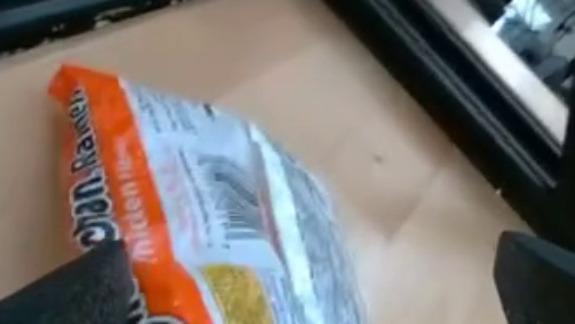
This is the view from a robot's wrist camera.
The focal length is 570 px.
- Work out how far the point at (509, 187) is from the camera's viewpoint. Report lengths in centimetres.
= 32.9
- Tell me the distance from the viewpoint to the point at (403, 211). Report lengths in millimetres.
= 267
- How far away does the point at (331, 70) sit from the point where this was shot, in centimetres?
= 30.3
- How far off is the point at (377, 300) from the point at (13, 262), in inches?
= 5.3
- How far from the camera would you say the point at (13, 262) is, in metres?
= 0.146
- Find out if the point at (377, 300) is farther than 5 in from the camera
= Yes.
